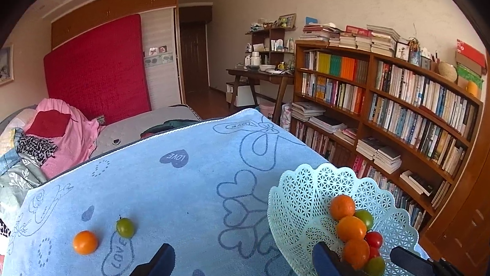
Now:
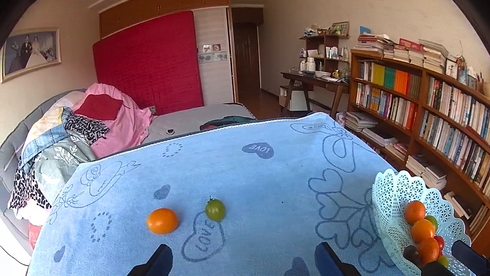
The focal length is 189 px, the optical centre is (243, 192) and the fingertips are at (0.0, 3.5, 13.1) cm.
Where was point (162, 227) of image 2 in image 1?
[85, 248]
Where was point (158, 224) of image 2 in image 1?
[81, 246]
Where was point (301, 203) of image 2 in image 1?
[207, 211]
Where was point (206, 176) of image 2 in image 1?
[123, 194]
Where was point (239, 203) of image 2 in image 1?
[149, 218]
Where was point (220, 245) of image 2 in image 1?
[130, 261]
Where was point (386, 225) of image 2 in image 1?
[302, 226]
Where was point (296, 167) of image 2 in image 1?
[207, 172]
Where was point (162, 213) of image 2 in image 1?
[83, 235]
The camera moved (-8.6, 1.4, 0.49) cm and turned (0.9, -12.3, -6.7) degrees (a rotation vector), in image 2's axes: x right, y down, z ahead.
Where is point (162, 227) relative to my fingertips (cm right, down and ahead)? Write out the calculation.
Match in image 1: (85, 248)
Lens distortion: too large to triangulate
Depth ≈ 23.3 cm
Right of the camera ≈ -10.8 cm
Down from the camera ≈ 4.7 cm
From the fingertips = (right, down, depth) − fingertips = (-10.8, 4.7, 23.3) − (0.0, 3.5, 13.1) = (-10.8, 1.2, 10.2) cm
Between the fingers? no
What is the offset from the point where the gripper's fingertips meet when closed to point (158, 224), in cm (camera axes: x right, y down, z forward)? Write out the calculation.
Match in image 1: (81, 246)
Lens distortion: too large to triangulate
Depth ≈ 23.2 cm
Right of the camera ≈ -11.4 cm
Down from the camera ≈ 4.3 cm
From the fingertips = (right, down, depth) − fingertips = (-11.4, 4.3, 23.2) − (0.0, 3.5, 13.1) = (-11.4, 0.8, 10.1) cm
Between the fingers? no
